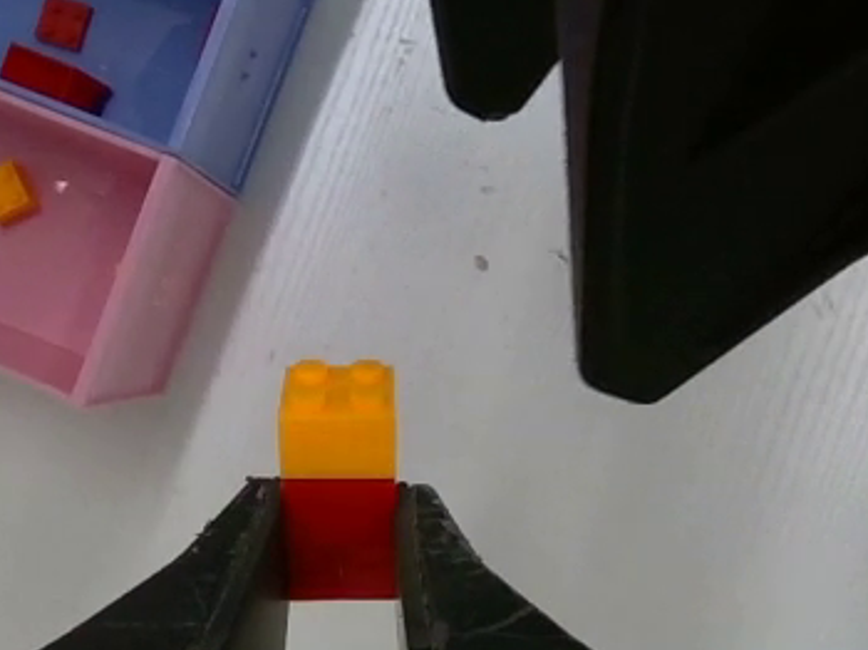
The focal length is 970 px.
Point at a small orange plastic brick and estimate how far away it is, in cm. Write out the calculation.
Pixel: (338, 410)
Endpoints: (281, 420), (395, 420)
Size in pixels = 395 - 281 = 114 px
Physical size ≈ 1.6 cm
Distance = focal length · physical size / size in pixels = 970 · 1.6 / 114 = 13.6 cm
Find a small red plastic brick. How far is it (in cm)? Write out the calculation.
Pixel: (338, 522)
Endpoints: (338, 480), (338, 599)
Size in pixels = 599 - 480 = 119 px
Physical size ≈ 1.8 cm
Distance = focal length · physical size / size in pixels = 970 · 1.8 / 119 = 14.7 cm
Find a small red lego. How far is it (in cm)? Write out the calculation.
Pixel: (26, 63)
Endpoints: (7, 60), (108, 100)
Size in pixels = √((108 - 7)² + (100 - 60)²) = 109 px
Physical size ≈ 3.6 cm
Distance = focal length · physical size / size in pixels = 970 · 3.6 / 109 = 32.0 cm
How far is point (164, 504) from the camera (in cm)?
34.2
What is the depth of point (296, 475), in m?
0.135
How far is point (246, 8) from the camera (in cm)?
26.6
